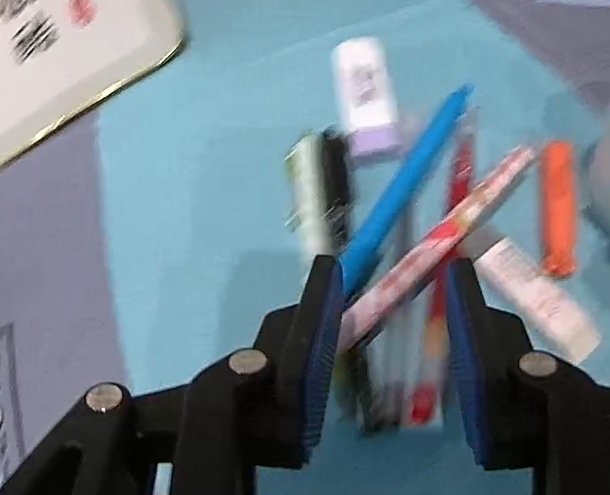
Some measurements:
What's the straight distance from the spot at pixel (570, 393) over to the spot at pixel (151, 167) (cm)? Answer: 22.1 cm
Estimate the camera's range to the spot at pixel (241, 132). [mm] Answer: 243 mm
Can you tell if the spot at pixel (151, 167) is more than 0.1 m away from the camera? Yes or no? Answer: Yes
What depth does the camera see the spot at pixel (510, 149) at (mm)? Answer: 206 mm
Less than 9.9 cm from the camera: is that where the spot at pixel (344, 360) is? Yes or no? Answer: No
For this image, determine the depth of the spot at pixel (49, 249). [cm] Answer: 22.4 cm
